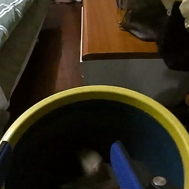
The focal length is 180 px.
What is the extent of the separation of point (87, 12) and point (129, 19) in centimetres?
28.0

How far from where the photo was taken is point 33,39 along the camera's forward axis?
1.29 m

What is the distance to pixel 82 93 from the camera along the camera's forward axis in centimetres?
24.8

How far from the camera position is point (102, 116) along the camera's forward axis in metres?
0.27

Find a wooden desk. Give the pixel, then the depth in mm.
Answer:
(107,29), 645 mm

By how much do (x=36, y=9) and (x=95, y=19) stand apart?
88.7cm

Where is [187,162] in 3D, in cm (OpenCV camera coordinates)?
(10.8, 7.3, 17.9)

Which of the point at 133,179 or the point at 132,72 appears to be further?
the point at 132,72

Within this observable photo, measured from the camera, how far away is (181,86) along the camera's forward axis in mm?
613

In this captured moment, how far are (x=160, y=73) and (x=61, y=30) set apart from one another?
69.01 inches

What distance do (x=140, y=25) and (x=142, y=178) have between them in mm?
566

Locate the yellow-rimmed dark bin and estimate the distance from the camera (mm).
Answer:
(176,124), 207 mm

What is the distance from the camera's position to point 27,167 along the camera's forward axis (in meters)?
0.23

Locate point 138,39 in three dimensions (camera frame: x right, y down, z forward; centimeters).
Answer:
(15.1, -17.9, 58.2)

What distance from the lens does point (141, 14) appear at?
21.11 inches

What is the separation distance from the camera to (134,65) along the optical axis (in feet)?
1.83

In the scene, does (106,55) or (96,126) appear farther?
(106,55)

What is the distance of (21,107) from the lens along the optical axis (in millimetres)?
1263

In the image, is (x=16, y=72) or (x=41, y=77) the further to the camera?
(x=41, y=77)
